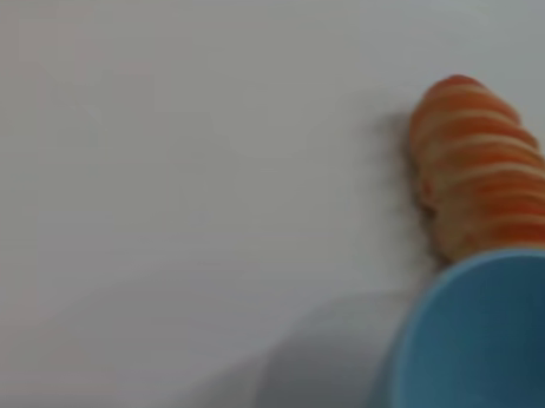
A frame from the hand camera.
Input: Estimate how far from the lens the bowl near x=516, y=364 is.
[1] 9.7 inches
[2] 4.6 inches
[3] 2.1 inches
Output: [1] 9.7 inches
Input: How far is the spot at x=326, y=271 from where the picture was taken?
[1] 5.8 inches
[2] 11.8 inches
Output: [2] 11.8 inches
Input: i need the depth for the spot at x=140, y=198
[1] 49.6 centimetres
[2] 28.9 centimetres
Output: [2] 28.9 centimetres
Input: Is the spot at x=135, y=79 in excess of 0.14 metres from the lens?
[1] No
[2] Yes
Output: [2] Yes
